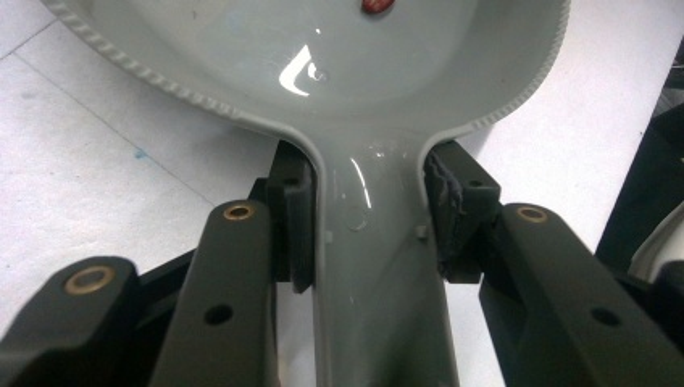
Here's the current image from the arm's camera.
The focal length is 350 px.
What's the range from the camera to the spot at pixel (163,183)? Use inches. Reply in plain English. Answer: In this image, the depth of the spot at pixel (163,183) is roughly 4.0in.
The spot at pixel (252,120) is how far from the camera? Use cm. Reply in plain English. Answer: The depth of the spot at pixel (252,120) is 8.4cm.
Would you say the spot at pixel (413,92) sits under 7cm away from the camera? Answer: no
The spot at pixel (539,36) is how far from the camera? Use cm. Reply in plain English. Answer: The spot at pixel (539,36) has a depth from the camera of 11.5cm.
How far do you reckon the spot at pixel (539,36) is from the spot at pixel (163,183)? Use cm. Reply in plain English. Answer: Taking depth into account, the spot at pixel (539,36) and the spot at pixel (163,183) are 12.8cm apart.
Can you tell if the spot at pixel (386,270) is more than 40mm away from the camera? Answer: yes
